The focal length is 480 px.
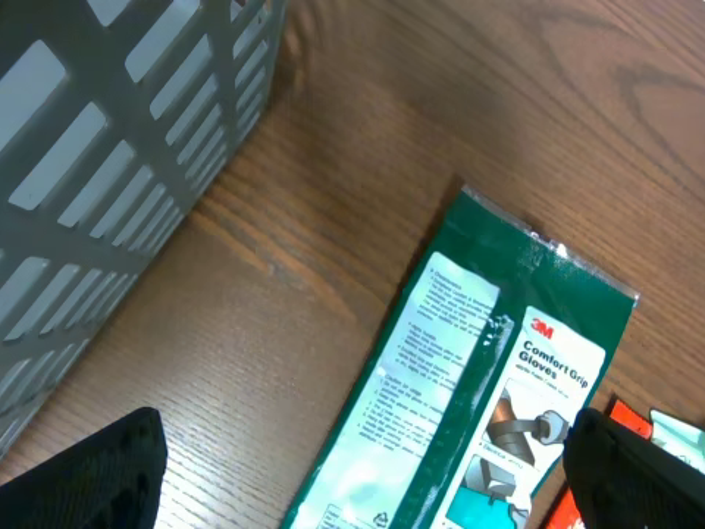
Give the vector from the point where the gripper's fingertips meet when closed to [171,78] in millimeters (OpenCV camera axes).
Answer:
(-49, -82, 29)

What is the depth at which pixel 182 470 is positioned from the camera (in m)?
0.272

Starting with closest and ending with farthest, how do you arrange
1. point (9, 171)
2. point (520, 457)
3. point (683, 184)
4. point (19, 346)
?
point (9, 171)
point (19, 346)
point (520, 457)
point (683, 184)

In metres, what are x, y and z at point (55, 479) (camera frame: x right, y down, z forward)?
(-0.040, 0.029, 0.065)

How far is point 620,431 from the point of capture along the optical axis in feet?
0.261

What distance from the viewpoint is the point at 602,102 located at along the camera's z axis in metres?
0.342

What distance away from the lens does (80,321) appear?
0.192m

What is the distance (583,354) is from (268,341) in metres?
0.194

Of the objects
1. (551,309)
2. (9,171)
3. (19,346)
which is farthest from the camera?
(551,309)

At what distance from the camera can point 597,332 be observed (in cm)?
29.6

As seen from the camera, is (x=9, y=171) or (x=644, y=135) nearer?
(x=9, y=171)

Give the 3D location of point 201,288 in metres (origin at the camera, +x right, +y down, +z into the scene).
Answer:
(-0.089, 0.014, 0.285)

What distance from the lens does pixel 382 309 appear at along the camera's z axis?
0.299 m

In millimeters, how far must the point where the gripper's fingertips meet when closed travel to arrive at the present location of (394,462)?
196

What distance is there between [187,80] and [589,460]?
0.440ft

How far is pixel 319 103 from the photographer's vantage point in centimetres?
31.0

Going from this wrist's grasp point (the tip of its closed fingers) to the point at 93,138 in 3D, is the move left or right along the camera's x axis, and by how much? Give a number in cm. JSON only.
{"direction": "left", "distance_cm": 6.0}

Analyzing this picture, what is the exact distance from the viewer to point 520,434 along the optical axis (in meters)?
0.273

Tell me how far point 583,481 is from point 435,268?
0.208 metres

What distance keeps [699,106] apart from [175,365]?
0.415 m

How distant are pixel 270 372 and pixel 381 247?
0.102 metres

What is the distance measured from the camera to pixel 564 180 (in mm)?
329

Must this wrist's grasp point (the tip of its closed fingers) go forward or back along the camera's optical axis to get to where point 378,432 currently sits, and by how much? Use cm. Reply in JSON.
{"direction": "forward", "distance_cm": 18.0}

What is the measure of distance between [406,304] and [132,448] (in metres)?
0.217

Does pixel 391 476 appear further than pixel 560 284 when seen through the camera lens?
No

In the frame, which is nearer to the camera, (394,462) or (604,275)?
(394,462)

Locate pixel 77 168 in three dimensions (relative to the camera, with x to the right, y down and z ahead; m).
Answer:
(-0.062, -0.022, 0.109)
